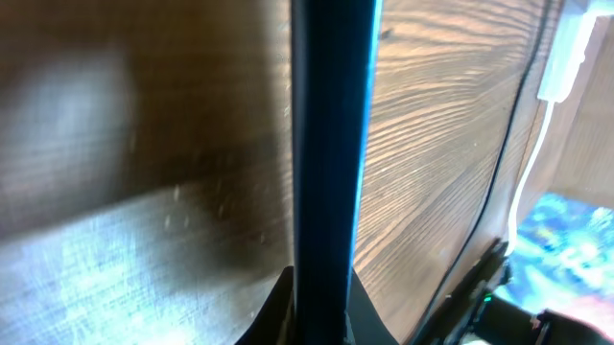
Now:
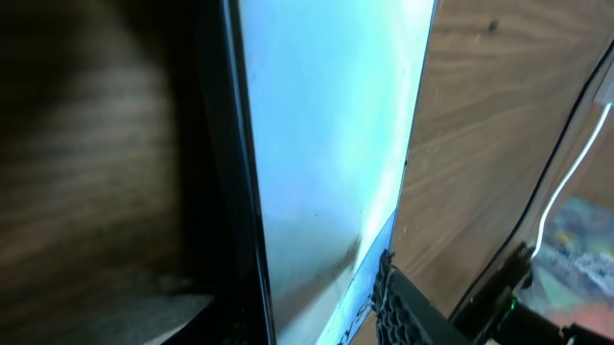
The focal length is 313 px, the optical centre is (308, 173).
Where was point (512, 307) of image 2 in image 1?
[488, 300]
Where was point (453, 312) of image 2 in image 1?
[428, 308]
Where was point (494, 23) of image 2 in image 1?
[389, 30]
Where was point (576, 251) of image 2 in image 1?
[558, 247]
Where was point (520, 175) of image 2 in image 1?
[470, 168]
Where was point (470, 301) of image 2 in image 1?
[448, 296]
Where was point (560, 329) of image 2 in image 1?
[534, 316]
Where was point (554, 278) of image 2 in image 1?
[542, 275]
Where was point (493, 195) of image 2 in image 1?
[441, 187]
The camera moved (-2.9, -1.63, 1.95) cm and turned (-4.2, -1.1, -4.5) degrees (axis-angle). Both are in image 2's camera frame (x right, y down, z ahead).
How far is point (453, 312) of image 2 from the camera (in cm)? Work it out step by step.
Match in image 1: (428, 308)
Lens distortion: small
With the camera's turn undone = (428, 308) rotated by (4.2, 1.1, 4.5) degrees = (421, 291)
Disparity in x = 421 - 453 = -32 px
Pixels from centre = 421 - 308 = 113 px
Depth = (focal length * move right - pixels from centre * move ahead) / disparity = (313 * (-2.9) - 113 * 1.95) / (-32) = (-907.7 - 220.35) / (-32) = -1128.05 / (-32) = 35.3 cm
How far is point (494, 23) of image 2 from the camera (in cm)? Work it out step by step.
Match in image 1: (389, 30)
Lens distortion: small
With the camera's turn undone = (389, 30) rotated by (4.2, 1.1, 4.5) degrees = (411, 8)
Disparity in x = 411 - 494 = -83 px
Pixels from centre = 411 - 308 = 103 px
Depth = (focal length * move right - pixels from centre * move ahead) / disparity = (313 * (-2.9) - 103 * 1.95) / (-83) = (-907.7 - 200.85) / (-83) = -1108.55 / (-83) = 13.4 cm
